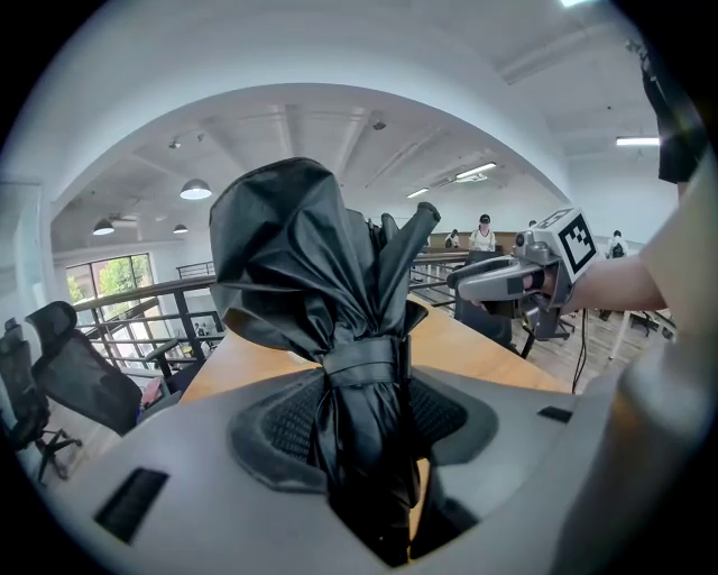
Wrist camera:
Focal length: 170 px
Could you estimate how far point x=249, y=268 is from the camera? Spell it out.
Eighty-two millimetres.

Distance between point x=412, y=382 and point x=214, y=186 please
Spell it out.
Six thousand five hundred twenty millimetres.

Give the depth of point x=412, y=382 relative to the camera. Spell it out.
Eighty millimetres.

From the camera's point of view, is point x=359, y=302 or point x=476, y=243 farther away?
Point x=476, y=243.

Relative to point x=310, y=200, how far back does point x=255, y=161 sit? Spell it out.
Three thousand three hundred eighty-six millimetres.

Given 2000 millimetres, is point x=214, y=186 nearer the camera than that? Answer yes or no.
No.

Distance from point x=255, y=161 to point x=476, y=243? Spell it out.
Five thousand eight hundred eighty-four millimetres.

